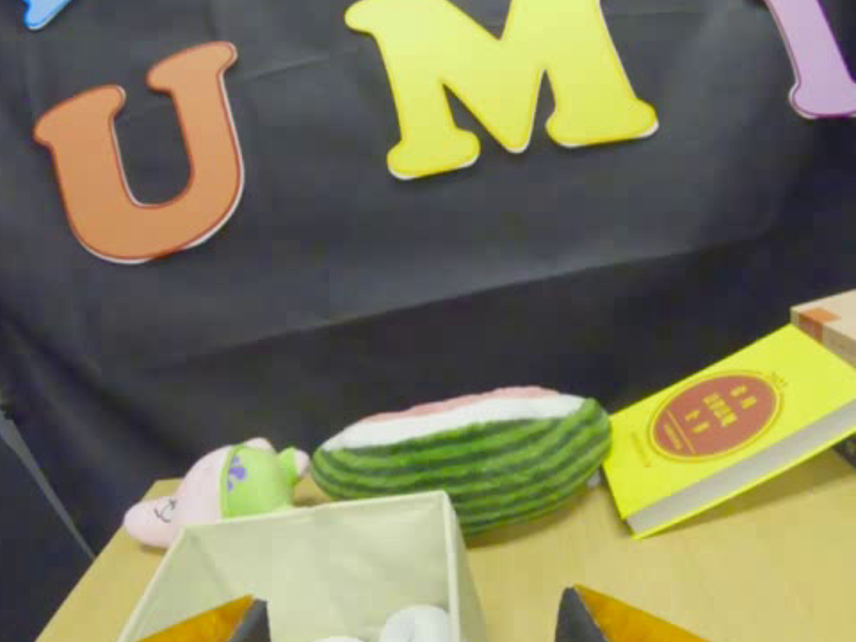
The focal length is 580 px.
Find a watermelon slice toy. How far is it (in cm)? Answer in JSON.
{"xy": [476, 449], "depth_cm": 48.7}
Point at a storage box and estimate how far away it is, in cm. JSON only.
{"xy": [333, 564], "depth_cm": 35.6}
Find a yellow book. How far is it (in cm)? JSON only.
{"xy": [734, 431], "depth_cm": 48.0}
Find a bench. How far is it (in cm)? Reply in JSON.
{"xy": [849, 600], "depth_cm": 31.3}
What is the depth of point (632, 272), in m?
0.707
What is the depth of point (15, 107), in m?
0.656
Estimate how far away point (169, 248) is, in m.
0.732
